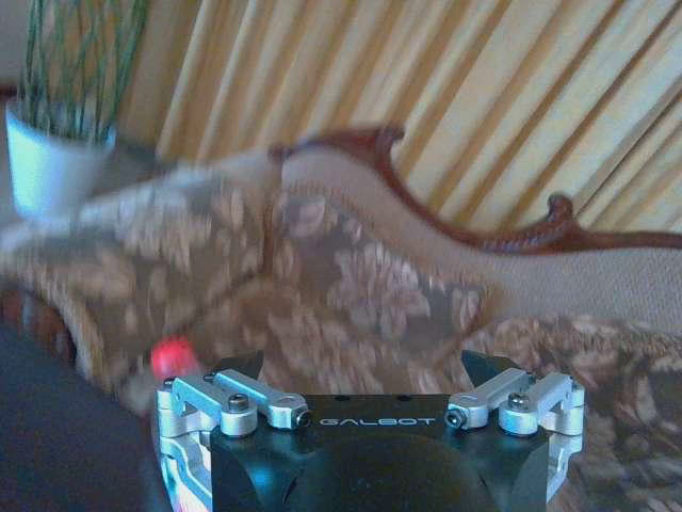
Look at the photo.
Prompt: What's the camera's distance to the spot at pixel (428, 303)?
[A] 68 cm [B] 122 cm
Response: B

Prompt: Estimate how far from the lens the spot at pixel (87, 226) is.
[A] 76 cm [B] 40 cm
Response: A

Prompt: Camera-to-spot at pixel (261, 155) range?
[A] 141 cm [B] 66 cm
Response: A

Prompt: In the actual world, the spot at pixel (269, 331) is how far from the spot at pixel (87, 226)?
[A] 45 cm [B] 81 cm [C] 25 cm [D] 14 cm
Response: A

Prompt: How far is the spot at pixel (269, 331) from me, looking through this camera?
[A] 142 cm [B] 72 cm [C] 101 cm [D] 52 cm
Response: C

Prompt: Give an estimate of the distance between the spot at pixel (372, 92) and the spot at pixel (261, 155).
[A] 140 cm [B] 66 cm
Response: B

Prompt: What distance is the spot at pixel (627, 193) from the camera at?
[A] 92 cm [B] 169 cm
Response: B

